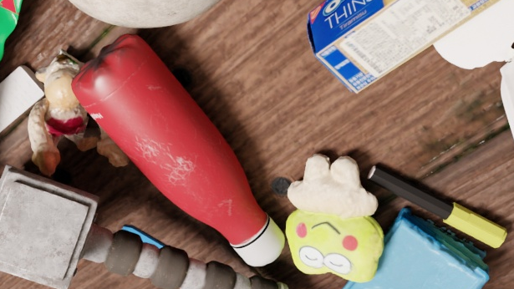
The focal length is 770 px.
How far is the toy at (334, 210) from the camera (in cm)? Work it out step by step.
Opposite edges: (349, 156), (349, 281)
Physical size ≈ 10.8 cm
Size in the image = 281 - 156 = 125 px
Distance = focal length × physical size / size in the image = 770 × 10.8 / 125 = 66.5 cm
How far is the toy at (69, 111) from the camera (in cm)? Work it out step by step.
Opposite edges: (62, 49), (118, 167)
Physical size ≈ 11.4 cm
Size in the image = √((118 - 62)² + (167 - 49)²) = 131 px
Distance = focal length × physical size / size in the image = 770 × 11.4 / 131 = 67.0 cm
